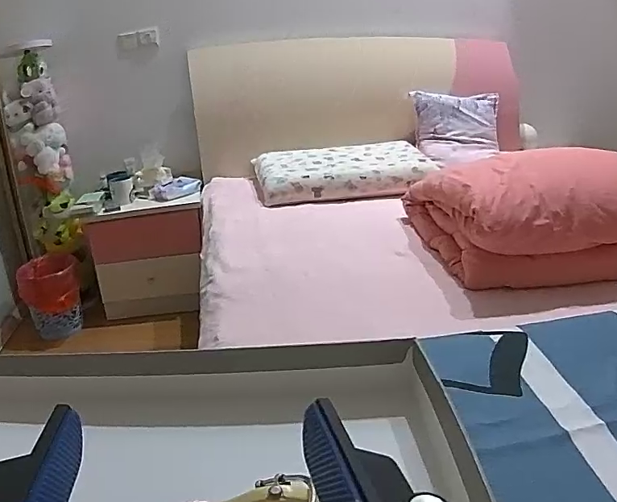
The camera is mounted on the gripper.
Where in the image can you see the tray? x=161, y=369
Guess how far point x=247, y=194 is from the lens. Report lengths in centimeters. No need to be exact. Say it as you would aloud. one hundred eighty-four centimetres
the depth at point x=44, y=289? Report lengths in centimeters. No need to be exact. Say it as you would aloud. one hundred sixty-nine centimetres
